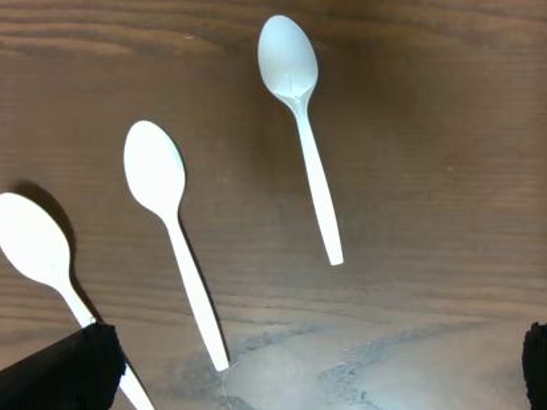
the white plastic utensil located at (284, 49) along-axis offset from the gripper tips: 22.6 cm
the white plastic utensil located at (284, 49) lateral side relative to the gripper: left
left/right shift for the white plastic spoon located at (28, 234): left by 18.2 cm
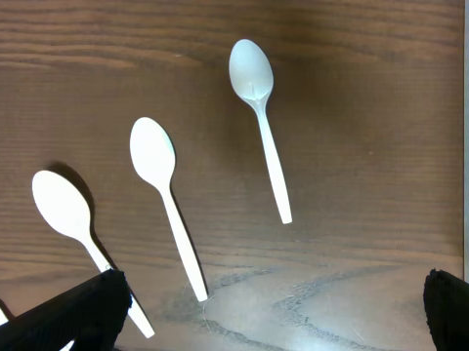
the white plastic spoon located at (60, 200) along-axis offset from the gripper tips: 16.2 cm
the white plastic spoon located at (60, 200) lateral side relative to the gripper: left
left/right shift for the white plastic utensil located at (153, 156): left by 10.4 cm
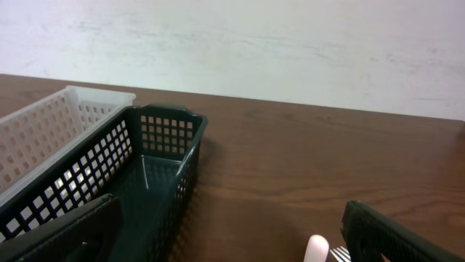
the white bin located at (44, 129) along-axis offset from the gripper tips: 24.9 cm
the white bin located at (44, 129) lateral side relative to the gripper: left
